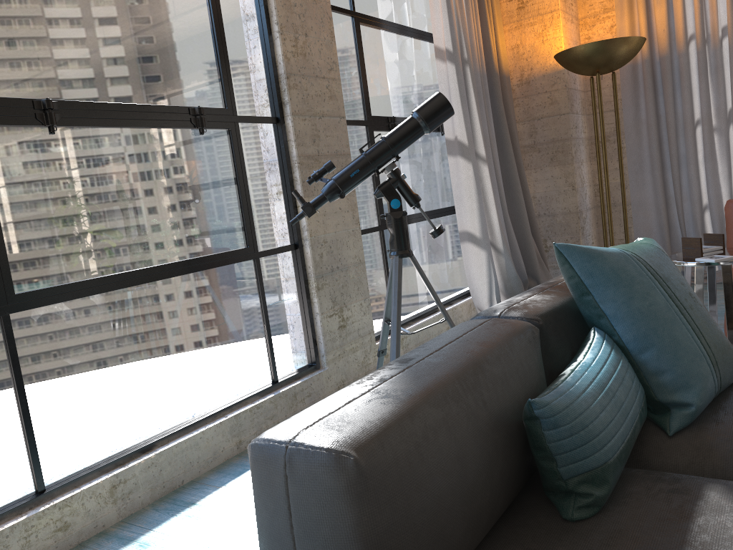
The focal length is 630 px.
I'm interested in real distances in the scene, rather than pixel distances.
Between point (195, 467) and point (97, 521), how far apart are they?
432 millimetres

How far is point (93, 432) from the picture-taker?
2.25m

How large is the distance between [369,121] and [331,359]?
1.44m

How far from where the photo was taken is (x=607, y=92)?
540 cm

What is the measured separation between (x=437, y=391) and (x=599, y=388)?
1.37ft

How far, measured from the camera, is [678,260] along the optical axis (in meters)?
2.46

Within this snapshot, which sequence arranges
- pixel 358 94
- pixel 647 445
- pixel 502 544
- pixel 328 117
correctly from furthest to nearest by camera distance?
pixel 358 94
pixel 328 117
pixel 647 445
pixel 502 544

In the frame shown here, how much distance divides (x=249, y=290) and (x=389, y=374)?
6.03ft

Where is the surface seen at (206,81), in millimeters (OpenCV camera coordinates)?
(-692, -834, 2745)

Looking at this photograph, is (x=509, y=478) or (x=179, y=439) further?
(x=179, y=439)

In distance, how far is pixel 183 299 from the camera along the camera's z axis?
2.60 m

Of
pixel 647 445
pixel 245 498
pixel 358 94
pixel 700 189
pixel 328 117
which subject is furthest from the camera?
pixel 700 189

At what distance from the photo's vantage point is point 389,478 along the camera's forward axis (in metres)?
0.91

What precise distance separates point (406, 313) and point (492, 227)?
0.94 metres

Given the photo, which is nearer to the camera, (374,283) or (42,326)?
(42,326)

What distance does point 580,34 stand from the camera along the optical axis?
17.8ft

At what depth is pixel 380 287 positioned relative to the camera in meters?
3.81

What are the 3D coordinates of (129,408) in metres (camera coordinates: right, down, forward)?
(-0.89, 0.50, 2.37)

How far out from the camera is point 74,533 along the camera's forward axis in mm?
2104

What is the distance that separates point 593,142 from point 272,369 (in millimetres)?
3847

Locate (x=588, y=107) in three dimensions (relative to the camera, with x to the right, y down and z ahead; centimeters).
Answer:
(193, -145, 550)

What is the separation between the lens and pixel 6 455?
200 cm

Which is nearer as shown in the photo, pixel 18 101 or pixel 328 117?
pixel 18 101
